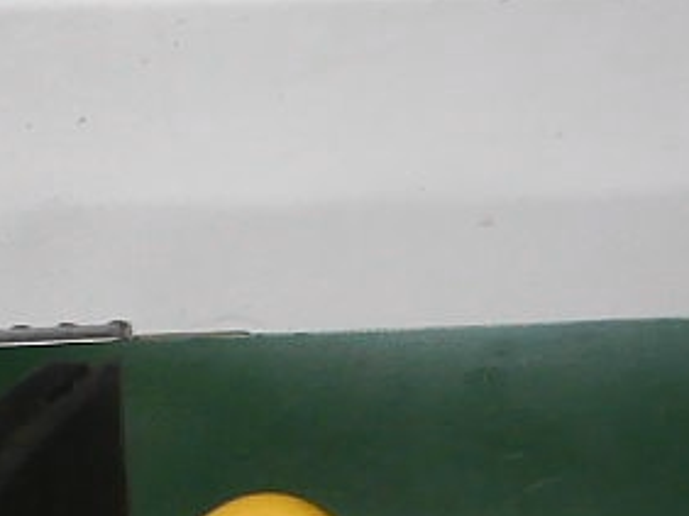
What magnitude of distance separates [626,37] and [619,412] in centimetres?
17.8

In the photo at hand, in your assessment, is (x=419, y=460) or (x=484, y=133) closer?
(x=419, y=460)

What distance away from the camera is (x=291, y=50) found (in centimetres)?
45.4

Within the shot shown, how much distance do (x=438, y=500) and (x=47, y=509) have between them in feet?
0.72

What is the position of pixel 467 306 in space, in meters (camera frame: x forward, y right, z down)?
(0.396, 0.041, 0.016)

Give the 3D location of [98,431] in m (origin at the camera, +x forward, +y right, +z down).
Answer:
(0.106, -0.021, 0.015)

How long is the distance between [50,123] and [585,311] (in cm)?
21.0

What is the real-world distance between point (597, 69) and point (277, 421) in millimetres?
190

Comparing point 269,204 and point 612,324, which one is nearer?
point 612,324

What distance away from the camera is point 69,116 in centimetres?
45.6

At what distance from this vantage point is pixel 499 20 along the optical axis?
1.461ft

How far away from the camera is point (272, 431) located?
0.32 meters

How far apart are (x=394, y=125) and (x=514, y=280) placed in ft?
0.25

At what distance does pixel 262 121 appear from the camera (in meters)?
0.44

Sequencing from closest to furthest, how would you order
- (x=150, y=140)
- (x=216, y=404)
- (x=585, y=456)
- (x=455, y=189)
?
(x=585, y=456) → (x=216, y=404) → (x=455, y=189) → (x=150, y=140)

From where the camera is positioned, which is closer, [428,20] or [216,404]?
[216,404]

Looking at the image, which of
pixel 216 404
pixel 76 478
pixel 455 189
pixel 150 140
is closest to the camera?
pixel 76 478

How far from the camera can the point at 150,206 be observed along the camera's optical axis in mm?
432

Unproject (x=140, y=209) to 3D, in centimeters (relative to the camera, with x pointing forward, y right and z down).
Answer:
(43.3, -7.2, -1.8)

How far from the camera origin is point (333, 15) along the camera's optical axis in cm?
45.8

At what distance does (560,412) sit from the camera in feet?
1.02

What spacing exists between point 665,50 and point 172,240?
7.52 inches

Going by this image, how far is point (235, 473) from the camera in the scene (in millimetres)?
318
